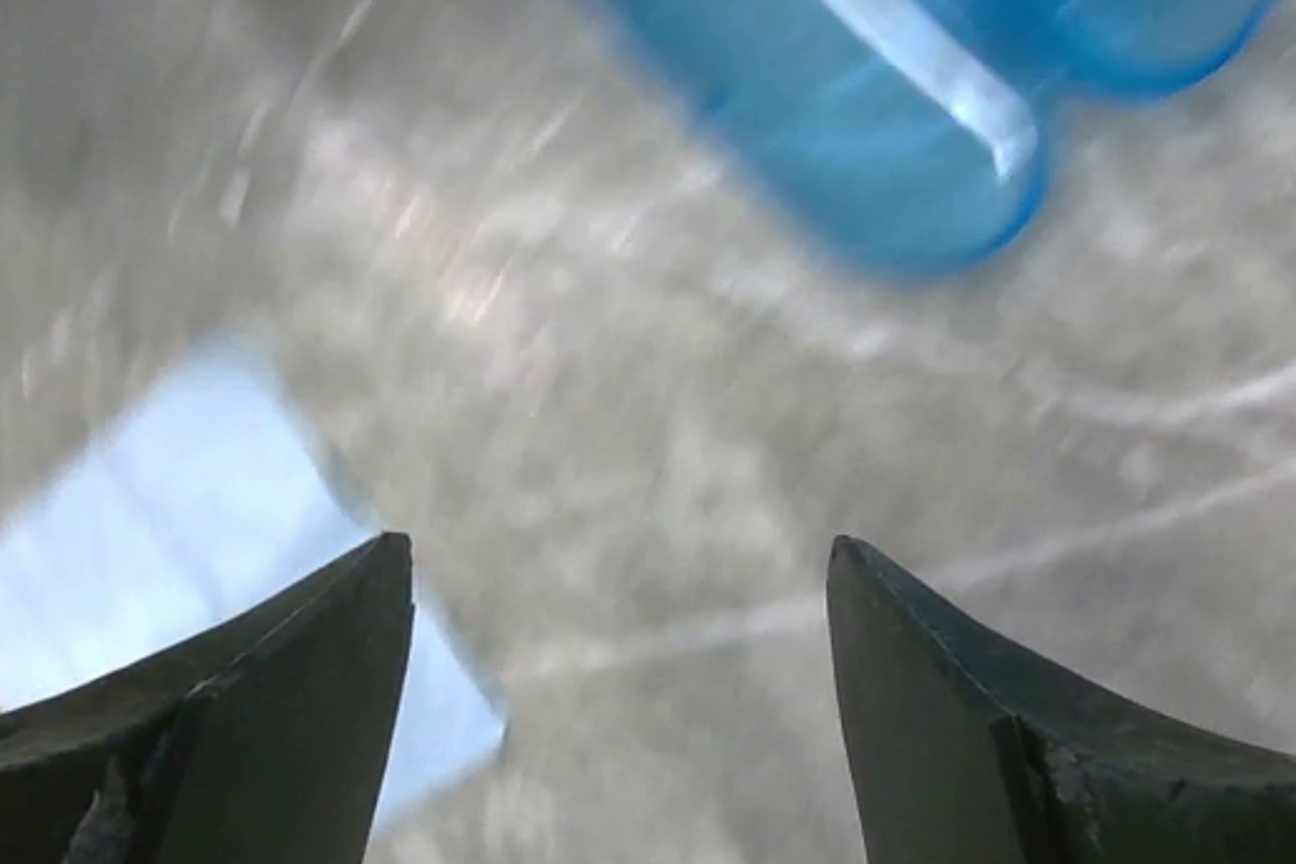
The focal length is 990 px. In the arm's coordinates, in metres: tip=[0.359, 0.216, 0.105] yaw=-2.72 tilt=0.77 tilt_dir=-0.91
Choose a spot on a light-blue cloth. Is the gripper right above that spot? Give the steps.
Light-blue cloth: pixel (197, 508)
Going straight down, the gripper lands at: (717, 468)
Error right in the image ≈ -0.146 m
Error up in the image ≈ -0.018 m
Image right, in the arm's axes = (cos(yaw), sin(yaw)) = (cos(-2.72), sin(-2.72)) = (-0.912, -0.409)
Image up, in the arm's axes = (-sin(yaw), cos(yaw)) = (0.409, -0.912)
Move = error right * image right + error up * image up = -0.146 * (-0.912, -0.409) + (-0.018) * (0.409, -0.912) = (0.126, 0.076) m
New position = tip + move = (0.359, 0.216) + (0.126, 0.076) = (0.485, 0.292) m
Length of the move = sqrt(0.126^2 + 0.076^2) = 0.147 m
Lined up (within 0.02 m)? 0.147 >= 0.02, so no
